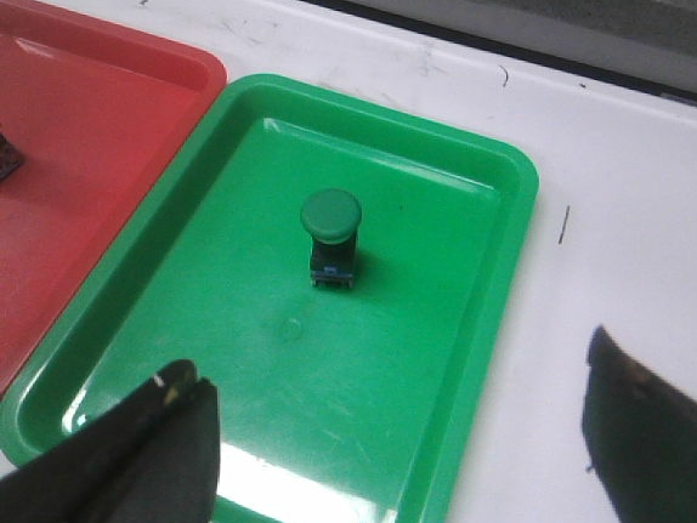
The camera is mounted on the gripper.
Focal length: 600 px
Query: would the green button be more than 9 cm across
True or false?
Result: False.
Query: Find the distance between the green button at [330, 214] and the red tray at [103, 98].
Result: 26 cm.
Query: Depth of the green button from the viewer?
Result: 37 cm.
